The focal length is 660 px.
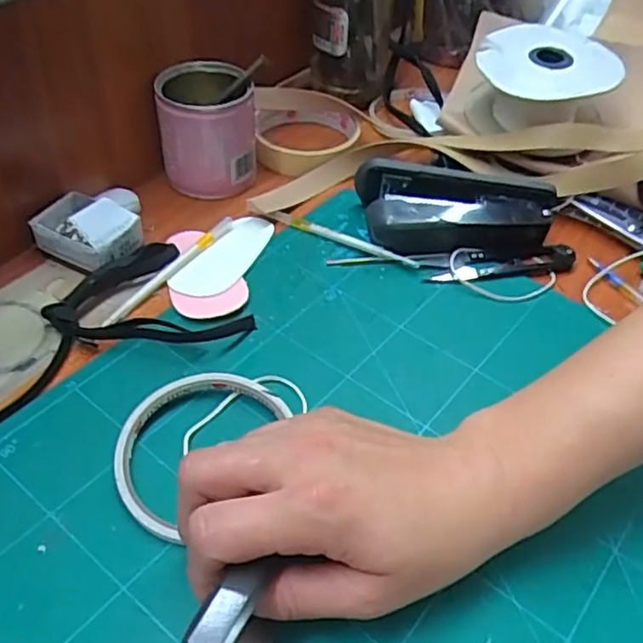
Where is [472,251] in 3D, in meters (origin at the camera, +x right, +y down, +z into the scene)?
(0.098, -0.045, 0.429)

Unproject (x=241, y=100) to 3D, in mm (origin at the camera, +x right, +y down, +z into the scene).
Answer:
(-52, -145, 435)

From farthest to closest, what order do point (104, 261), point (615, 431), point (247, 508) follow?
point (104, 261), point (615, 431), point (247, 508)

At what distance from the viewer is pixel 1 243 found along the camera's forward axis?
0.41 metres

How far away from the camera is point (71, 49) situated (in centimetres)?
39.0

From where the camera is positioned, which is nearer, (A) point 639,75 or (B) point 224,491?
(B) point 224,491

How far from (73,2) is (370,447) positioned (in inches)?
11.58

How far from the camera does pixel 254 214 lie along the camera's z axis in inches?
17.76

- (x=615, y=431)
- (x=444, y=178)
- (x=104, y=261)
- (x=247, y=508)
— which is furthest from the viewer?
(x=444, y=178)

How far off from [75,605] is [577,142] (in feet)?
1.33

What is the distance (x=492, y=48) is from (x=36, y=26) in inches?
11.88

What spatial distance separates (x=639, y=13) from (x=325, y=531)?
48.1 cm

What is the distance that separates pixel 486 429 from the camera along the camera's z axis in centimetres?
28.3

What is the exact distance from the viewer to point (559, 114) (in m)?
0.49

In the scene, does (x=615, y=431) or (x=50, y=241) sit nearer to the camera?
(x=615, y=431)

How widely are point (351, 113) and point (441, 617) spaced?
37.0cm

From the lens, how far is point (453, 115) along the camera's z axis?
0.50 meters

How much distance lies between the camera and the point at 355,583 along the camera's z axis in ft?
0.81

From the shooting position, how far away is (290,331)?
0.38 metres

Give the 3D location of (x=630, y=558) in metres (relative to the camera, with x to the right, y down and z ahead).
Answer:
(0.137, 0.105, 0.294)

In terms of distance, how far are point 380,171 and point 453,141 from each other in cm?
8.4

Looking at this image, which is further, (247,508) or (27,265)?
(27,265)

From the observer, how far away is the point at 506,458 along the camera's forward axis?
0.876 feet
